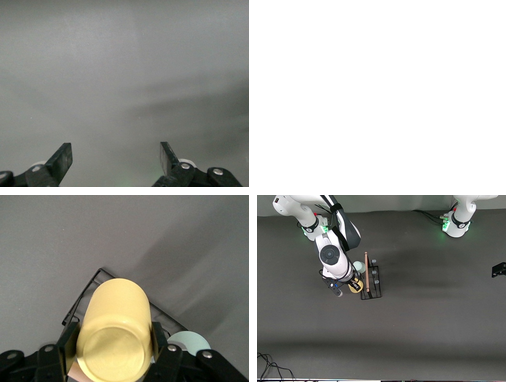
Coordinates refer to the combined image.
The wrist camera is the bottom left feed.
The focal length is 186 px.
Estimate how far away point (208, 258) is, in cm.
34.9
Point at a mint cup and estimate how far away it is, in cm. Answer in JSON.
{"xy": [187, 340], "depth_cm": 27.7}
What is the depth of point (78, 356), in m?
0.137
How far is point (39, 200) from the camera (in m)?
0.311
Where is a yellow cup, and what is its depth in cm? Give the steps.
Location: (117, 300)
Opposite edges: (80, 330), (151, 330)
Size in the image = 151 - 80 = 71 px
Actual size ≈ 5.4 cm
Distance from the camera = focal length × actual size / size in the image = 186 × 5.4 / 71 = 14.1 cm
